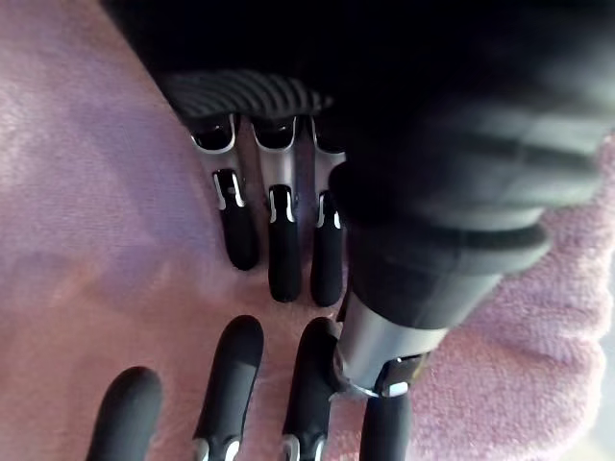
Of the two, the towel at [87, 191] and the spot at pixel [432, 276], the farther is the towel at [87, 191].
